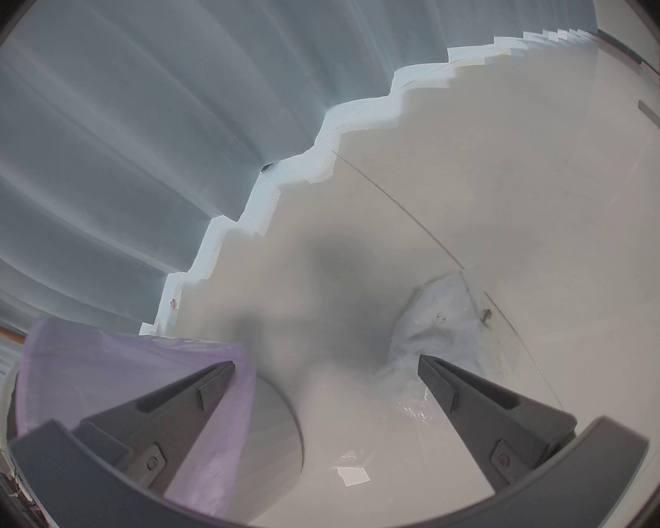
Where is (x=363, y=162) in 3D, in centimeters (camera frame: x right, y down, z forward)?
(4.6, -14.1, 25.8)

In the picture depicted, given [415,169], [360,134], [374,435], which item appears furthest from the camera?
[360,134]

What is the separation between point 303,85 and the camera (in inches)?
9.96

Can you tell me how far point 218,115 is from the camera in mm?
265

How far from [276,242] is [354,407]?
23.1cm

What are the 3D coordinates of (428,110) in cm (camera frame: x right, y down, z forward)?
(14.8, -23.1, 23.6)

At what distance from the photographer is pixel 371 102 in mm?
304

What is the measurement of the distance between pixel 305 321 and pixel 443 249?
16.4 cm

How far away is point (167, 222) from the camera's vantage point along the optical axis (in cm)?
34.0

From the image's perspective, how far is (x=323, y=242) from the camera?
0.24 metres

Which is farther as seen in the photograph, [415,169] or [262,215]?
[262,215]

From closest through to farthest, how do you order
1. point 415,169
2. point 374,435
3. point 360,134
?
point 374,435 → point 415,169 → point 360,134

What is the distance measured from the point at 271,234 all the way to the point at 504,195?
0.30 meters

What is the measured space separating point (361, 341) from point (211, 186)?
13.23 inches

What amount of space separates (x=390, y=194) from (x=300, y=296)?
6.35 inches

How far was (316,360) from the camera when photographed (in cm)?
19.6

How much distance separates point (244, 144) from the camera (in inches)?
12.62

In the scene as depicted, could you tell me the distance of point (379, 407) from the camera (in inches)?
6.24

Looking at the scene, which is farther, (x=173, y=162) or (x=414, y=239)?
(x=173, y=162)

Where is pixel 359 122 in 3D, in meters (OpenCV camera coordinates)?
(0.050, -0.242, 0.297)

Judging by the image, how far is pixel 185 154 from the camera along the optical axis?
0.24 meters

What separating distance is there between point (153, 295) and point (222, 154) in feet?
1.37

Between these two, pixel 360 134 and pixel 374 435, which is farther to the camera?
pixel 360 134
